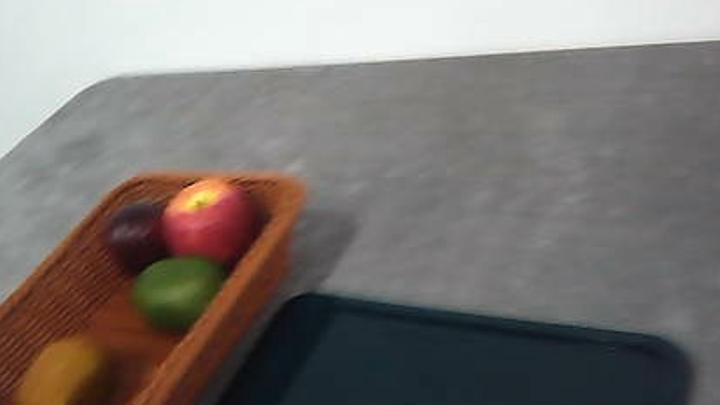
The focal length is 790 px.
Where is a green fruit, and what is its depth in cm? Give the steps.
Location: (174, 288)
Edges: (147, 319), (206, 259)
Size in pixels = √((206 - 147)² + (319 - 259)²) = 84 px
Physical size ≈ 6.1 cm
Distance = focal length · physical size / size in pixels = 790 · 6.1 / 84 = 57.4 cm
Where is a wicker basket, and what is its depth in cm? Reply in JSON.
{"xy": [77, 293], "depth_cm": 63.2}
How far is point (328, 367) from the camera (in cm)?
52.4
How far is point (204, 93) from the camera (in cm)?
92.9
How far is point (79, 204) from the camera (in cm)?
81.7
